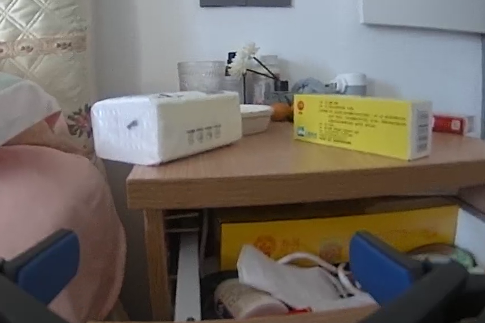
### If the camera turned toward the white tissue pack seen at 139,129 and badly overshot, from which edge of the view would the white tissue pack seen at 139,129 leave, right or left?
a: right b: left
a

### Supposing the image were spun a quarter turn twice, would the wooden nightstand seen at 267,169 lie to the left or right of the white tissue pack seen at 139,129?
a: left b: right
a

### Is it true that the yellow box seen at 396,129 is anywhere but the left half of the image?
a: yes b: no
a

